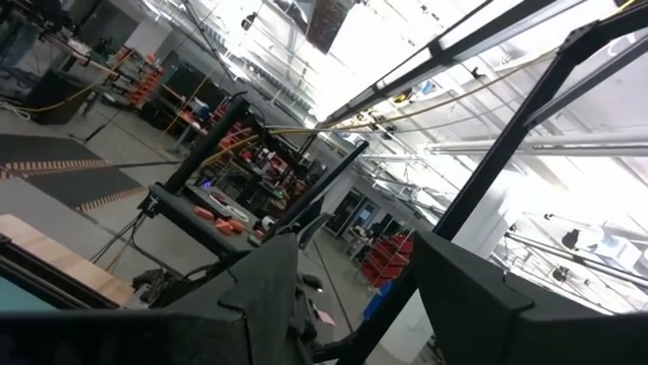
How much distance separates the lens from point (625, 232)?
342.0 cm

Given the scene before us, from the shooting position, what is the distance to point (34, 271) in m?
0.615

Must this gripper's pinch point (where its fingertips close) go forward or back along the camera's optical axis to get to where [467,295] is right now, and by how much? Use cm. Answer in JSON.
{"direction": "back", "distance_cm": 3.7}

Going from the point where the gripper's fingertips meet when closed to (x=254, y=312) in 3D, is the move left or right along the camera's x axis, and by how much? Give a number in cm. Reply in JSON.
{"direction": "left", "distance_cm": 2.4}

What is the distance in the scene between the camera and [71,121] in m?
4.085

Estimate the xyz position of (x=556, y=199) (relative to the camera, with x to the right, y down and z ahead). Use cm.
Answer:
(266.4, 15.9, 377.0)

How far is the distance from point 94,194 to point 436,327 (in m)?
3.543

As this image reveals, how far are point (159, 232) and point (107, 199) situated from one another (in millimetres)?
571

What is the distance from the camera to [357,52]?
3930 millimetres

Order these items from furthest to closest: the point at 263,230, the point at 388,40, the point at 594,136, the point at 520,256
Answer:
the point at 520,256, the point at 388,40, the point at 594,136, the point at 263,230

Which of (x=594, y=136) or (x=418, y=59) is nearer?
(x=418, y=59)

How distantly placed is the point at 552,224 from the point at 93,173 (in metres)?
5.204

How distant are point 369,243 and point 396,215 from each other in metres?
0.679

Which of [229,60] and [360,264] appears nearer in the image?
[229,60]

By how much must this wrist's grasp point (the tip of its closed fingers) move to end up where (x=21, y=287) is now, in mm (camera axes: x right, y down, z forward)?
(-546, 160, 461)

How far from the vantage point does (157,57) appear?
5.056m

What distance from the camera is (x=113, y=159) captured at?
3.889 metres

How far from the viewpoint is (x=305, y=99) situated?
5.097m

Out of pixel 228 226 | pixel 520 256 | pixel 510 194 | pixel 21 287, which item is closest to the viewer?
pixel 21 287

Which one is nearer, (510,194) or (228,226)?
(228,226)

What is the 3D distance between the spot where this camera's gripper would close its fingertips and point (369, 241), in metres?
5.684

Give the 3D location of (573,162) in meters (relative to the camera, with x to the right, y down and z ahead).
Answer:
(2.519, -0.232, 3.311)

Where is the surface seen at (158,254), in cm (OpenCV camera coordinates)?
(-138.1, 56.9, 267.1)

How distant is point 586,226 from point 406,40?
2940mm

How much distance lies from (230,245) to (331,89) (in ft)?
14.135

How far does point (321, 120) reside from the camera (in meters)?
5.169

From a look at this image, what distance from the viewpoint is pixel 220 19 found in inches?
196.06
